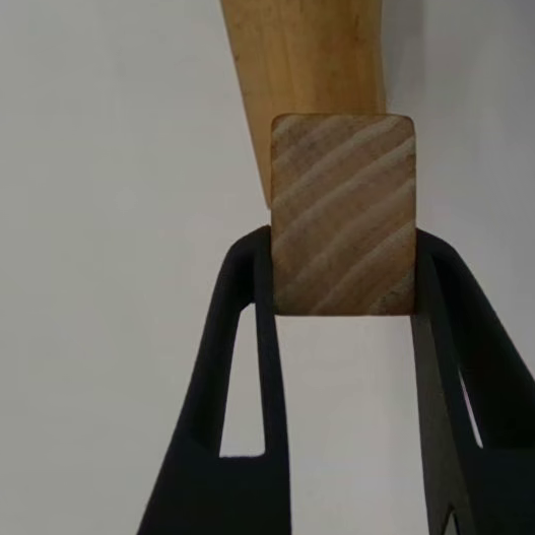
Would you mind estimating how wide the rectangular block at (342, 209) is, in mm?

about 24 mm

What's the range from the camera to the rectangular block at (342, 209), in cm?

about 11.0 cm

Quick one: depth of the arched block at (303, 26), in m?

about 0.125 m

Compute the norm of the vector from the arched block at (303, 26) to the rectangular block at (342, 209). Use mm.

about 40 mm

